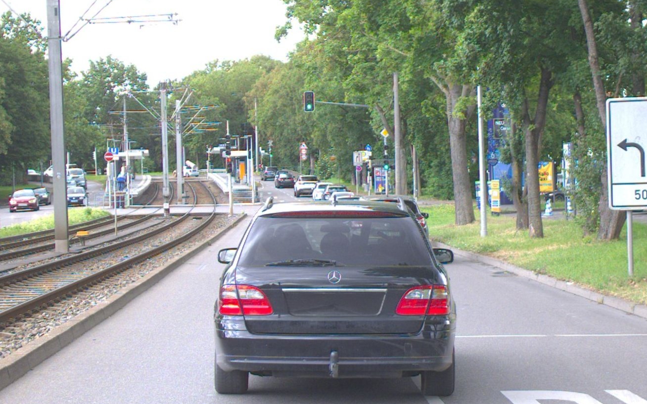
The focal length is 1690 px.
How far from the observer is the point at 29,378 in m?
13.6

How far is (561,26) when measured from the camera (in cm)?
3799

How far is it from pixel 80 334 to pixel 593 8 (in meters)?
19.7

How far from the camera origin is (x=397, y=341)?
1149cm

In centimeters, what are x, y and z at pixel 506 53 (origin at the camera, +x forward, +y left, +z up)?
(3601, -387, 314)

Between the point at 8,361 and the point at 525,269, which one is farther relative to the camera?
the point at 525,269

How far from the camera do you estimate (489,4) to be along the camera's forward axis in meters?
33.0

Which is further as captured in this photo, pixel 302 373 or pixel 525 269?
pixel 525 269

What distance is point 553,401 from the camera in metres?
12.8

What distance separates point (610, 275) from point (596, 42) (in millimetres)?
12019

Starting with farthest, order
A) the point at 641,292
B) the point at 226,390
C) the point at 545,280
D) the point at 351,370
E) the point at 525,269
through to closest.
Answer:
the point at 525,269, the point at 545,280, the point at 641,292, the point at 226,390, the point at 351,370

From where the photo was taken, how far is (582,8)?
34.7 m

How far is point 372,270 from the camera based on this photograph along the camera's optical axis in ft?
38.0

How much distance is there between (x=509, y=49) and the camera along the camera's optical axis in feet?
118

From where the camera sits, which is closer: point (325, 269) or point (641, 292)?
point (325, 269)

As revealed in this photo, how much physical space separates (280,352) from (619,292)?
1304 cm

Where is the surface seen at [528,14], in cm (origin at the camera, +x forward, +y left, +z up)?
(3452, -416, 379)

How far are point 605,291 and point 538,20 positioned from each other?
1382 cm

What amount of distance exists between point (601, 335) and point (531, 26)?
16.7 meters

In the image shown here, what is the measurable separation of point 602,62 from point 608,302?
1022 centimetres

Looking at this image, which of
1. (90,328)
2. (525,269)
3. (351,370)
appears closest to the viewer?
(351,370)

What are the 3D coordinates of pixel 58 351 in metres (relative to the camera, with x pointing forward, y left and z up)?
(15.28, 2.40, -1.34)

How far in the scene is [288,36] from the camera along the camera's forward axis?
5876 centimetres
